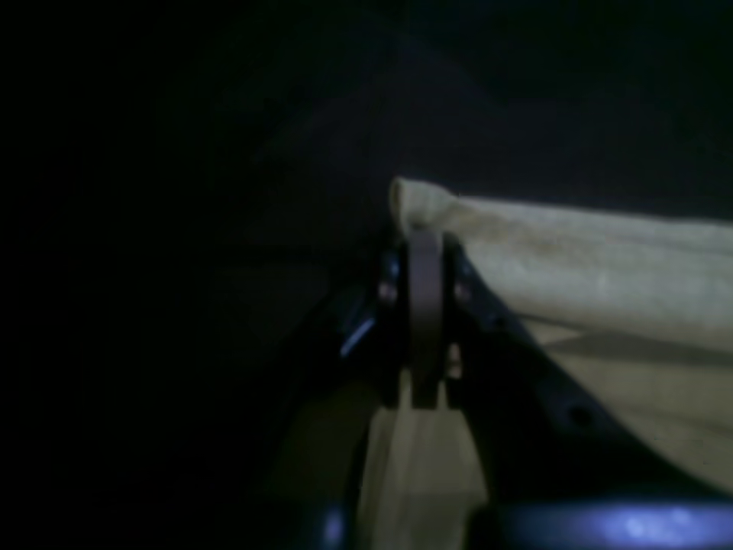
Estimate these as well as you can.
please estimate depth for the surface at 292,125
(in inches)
about 7.8 inches
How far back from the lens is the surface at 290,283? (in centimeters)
about 19.6 centimeters
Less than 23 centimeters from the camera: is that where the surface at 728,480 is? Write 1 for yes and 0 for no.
1
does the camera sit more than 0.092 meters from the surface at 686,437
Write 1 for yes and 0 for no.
1
